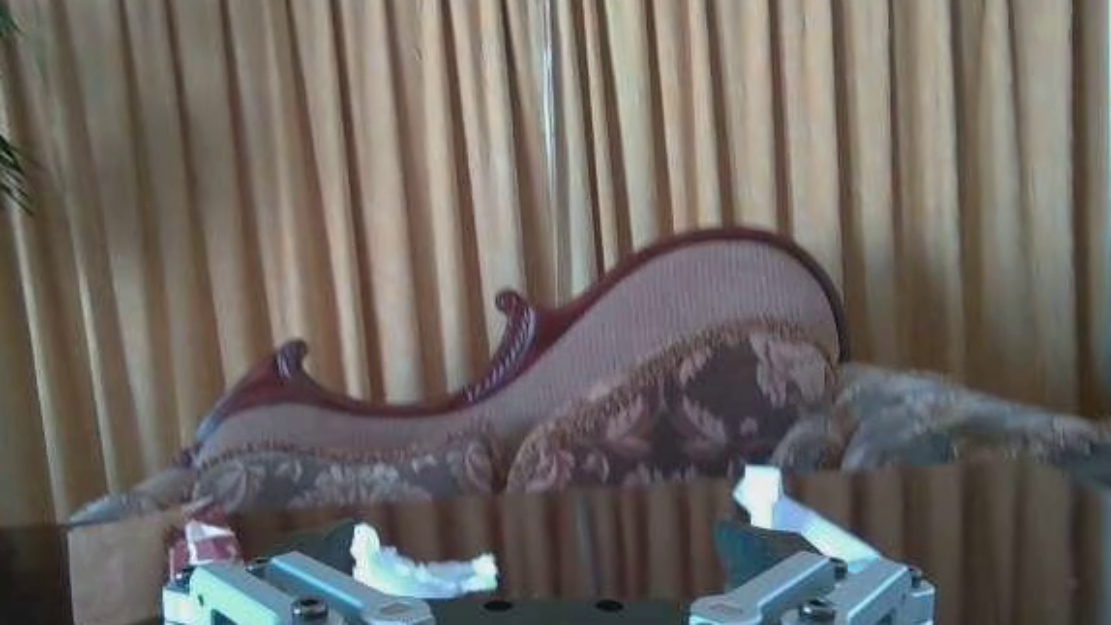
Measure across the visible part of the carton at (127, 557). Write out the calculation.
True size ≈ 7.0 cm
Opposite edges: (120, 519), (140, 622)
Apparent size = √((140 − 120)² + (622 − 519)²) = 105 px
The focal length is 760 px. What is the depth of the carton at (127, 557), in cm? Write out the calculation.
Distance = focal length × true size / apparent size = 760 × 7.0 / 105 = 50.7 cm
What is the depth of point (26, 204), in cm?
246.4
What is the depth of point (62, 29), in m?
2.394
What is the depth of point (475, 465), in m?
1.693
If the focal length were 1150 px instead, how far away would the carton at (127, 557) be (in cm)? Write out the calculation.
Distance = focal length × true size / apparent size = 1150 × 7.0 / 105 = 76.7 cm
